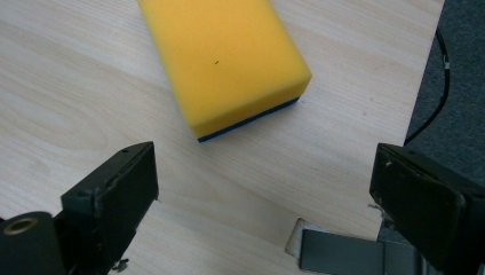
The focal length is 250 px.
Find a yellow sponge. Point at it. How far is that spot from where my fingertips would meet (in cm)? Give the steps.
Where the fingertips would meet: at (261, 151), depth ≈ 11.2 cm
Yellow sponge: at (238, 71), depth ≈ 12.6 cm
Ahead = object depth - fingertip depth = 12.6 - 11.2 = 1.4 cm
Right of the fingertips ≈ -1.1 cm
Down from the fingertips ≈ -4.0 cm
Straight-line distance = √(ahead² + right² + down²) = √(1.4² + (-1.1)² + (-4.0)²) = 4.4 cm
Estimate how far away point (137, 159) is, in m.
0.08
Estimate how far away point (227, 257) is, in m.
0.13
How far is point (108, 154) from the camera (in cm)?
14.9
